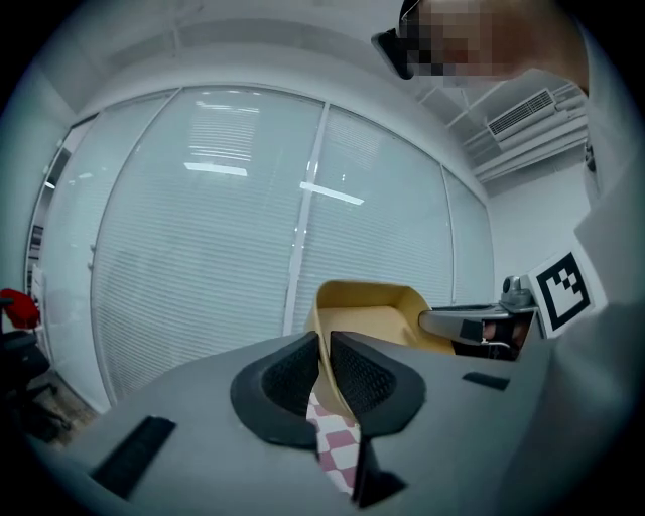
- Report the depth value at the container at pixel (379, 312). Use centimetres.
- Maybe 16.6 cm.
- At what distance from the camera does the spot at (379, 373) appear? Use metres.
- Somewhere near 0.066 m.
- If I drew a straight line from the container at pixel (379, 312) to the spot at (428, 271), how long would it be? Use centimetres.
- Best guess: 88.0 cm.
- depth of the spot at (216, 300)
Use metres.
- Roughly 0.492 m from the viewpoint.
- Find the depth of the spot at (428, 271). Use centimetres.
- Maybe 82.8 cm.
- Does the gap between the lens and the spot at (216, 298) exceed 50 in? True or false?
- false
